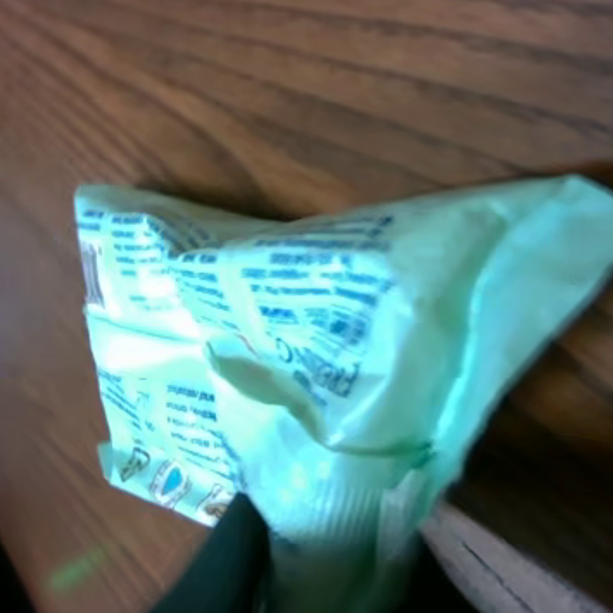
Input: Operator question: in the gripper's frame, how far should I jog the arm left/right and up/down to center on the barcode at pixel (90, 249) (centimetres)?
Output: Shift 5.5 cm left and 2.8 cm up.
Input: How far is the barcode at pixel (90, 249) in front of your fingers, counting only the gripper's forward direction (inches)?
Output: 2.0 in more.
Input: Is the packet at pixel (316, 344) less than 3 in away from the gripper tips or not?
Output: yes
